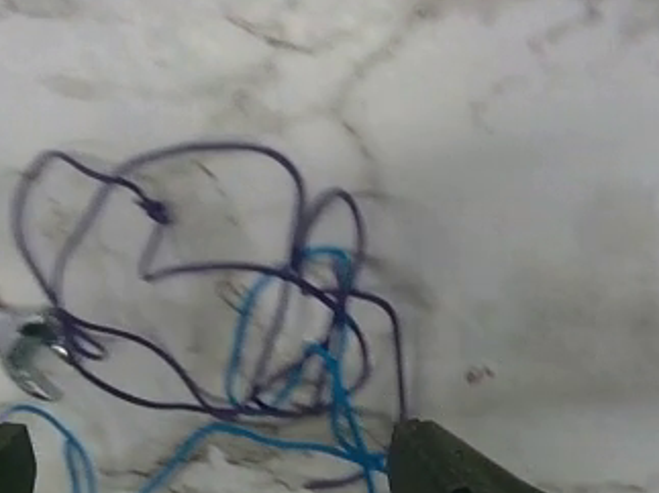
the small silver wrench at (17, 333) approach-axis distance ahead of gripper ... 9cm
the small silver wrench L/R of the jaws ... Left
